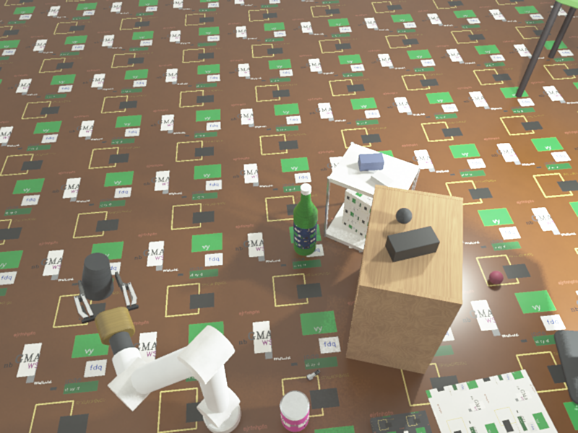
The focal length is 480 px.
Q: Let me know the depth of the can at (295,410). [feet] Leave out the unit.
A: 4.0
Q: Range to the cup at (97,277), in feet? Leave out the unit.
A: 3.8
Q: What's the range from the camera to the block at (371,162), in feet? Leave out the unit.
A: 4.7
